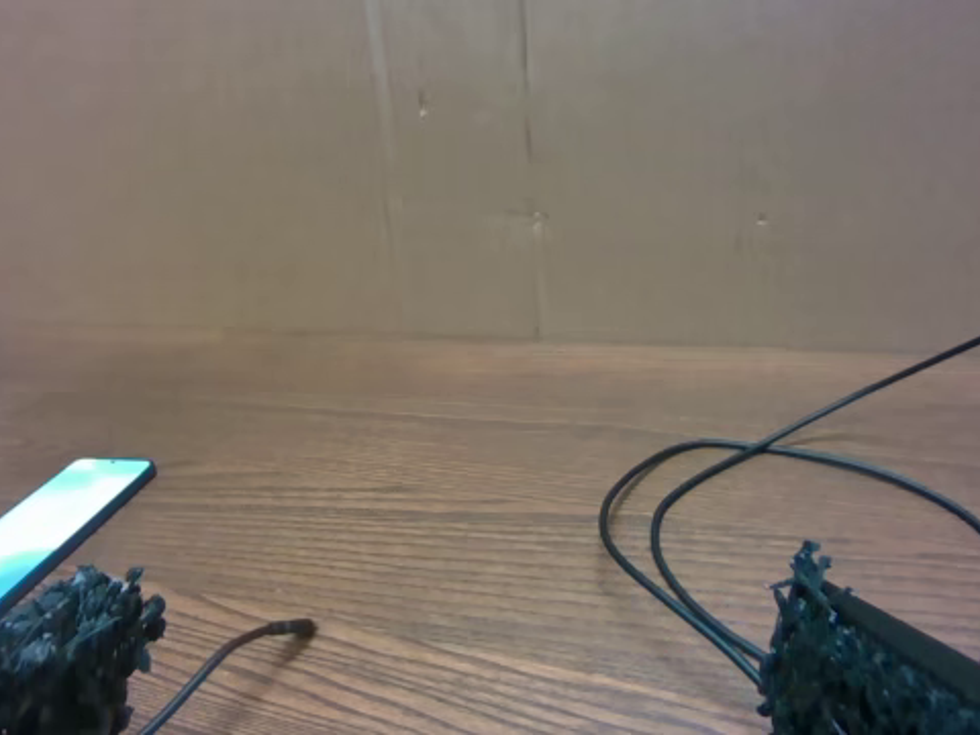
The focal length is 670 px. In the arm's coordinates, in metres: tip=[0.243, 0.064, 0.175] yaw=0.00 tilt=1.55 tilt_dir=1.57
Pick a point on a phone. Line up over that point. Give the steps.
Phone: at (11, 554)
Going straight down, the gripper lands: below the picture
Offset right in the picture ≈ -0.308 m
Offset up in the picture ≈ 0.254 m
Picture right, in the arm's axes = (cos(yaw), sin(yaw)) = (cos(0.00), sin(0.00)) = (1.000, 0.000)
Picture up, in the arm's axes = (-sin(yaw), cos(yaw)) = (0.000, 1.000)
Move = offset right · picture right + offset up · picture up = -0.308 · (1.000, 0.000) + 0.254 · (0.000, 1.000) = (-0.308, 0.254) m
New position = tip + move = (0.243, 0.064) + (-0.308, 0.254) = (-0.065, 0.318) m
Distance to move = √((-0.308)² + 0.254²) = 0.399 m
Lined up before moving (within 0.02 m)? 0.399 ≥ 0.02, so no
